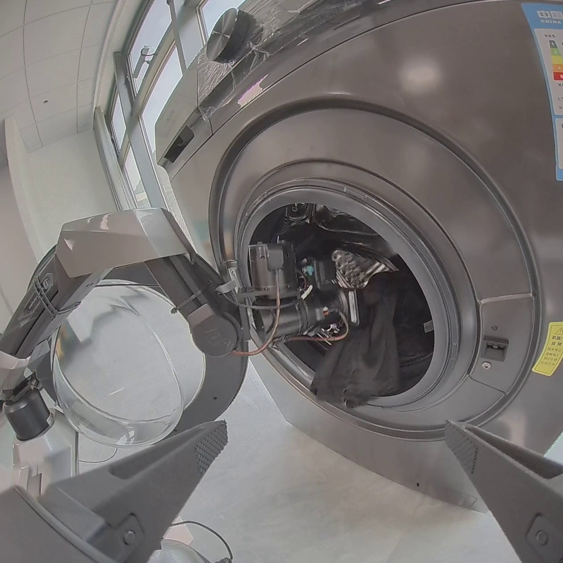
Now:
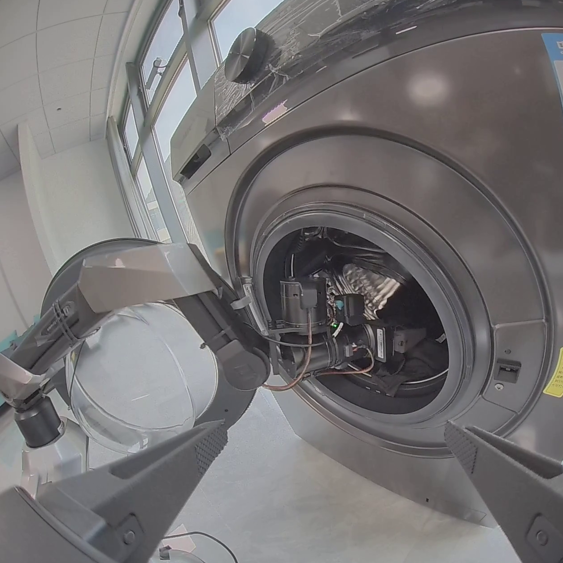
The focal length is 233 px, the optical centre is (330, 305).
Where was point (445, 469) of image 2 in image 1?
[435, 453]
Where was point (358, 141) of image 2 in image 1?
[339, 113]
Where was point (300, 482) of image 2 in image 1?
[291, 469]
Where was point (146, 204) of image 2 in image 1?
[135, 195]
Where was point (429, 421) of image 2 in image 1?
[417, 402]
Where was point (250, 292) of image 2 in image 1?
[236, 275]
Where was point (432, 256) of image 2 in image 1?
[415, 229]
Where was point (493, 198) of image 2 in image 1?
[476, 167]
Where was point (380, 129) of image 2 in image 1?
[360, 101]
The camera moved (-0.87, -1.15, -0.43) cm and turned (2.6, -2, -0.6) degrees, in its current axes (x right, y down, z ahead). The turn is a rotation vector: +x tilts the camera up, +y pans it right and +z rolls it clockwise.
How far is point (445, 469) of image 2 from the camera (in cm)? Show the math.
Match in image 1: (435, 453)
Lens distortion: too large to triangulate
Depth ≈ 29.2 cm
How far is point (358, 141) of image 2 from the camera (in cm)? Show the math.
Match in image 1: (339, 113)
Lens distortion: too large to triangulate
Depth ≈ 15.6 cm
